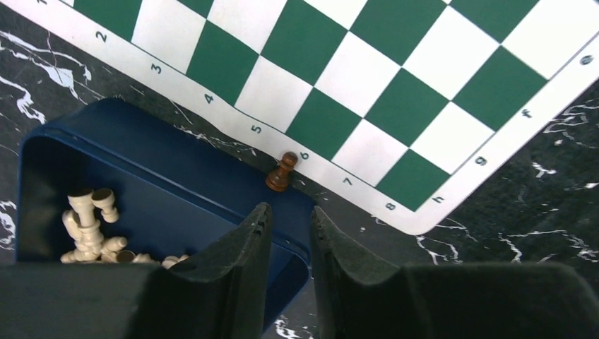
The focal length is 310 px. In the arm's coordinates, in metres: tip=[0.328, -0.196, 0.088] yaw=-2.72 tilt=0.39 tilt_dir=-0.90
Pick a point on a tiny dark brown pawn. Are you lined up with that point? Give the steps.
Tiny dark brown pawn: at (277, 179)
Where the gripper would land: (300, 150)
Error right in the image ≈ -0.014 m
Error up in the image ≈ -0.018 m
Image right, in the arm's axes = (cos(yaw), sin(yaw)) = (cos(-2.72), sin(-2.72)) = (-0.912, -0.409)
Image up, in the arm's axes = (-sin(yaw), cos(yaw)) = (0.409, -0.912)
Move = error right × image right + error up × image up = -0.014 × (-0.912, -0.409) + (-0.018) × (0.409, -0.912) = (0.005, 0.022) m
Target = tip + move = (0.328, -0.196) + (0.005, 0.022) = (0.333, -0.174) m
Distance to move = √(0.005² + 0.022²) = 0.023 m
Lined up (within 0.02 m)? 0.023 ≥ 0.02, so no
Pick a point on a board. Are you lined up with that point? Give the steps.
Board: at (406, 88)
Where the gripper would land: (300, 150)
Error right in the image ≈ 0.063 m
Error up in the image ≈ 0.044 m
Image right, in the arm's axes = (cos(yaw), sin(yaw)) = (cos(-2.72), sin(-2.72)) = (-0.912, -0.409)
Image up, in the arm's axes = (-sin(yaw), cos(yaw)) = (0.409, -0.912)
Move = error right × image right + error up × image up = 0.063 × (-0.912, -0.409) + 0.044 × (0.409, -0.912) = (-0.039, -0.066) m
Target = tip + move = (0.328, -0.196) + (-0.039, -0.066) = (0.289, -0.262) m
Distance to move = √((-0.039)² + (-0.066)²) = 0.077 m
Lined up (within 0.02 m)? 0.077 ≥ 0.02, so no
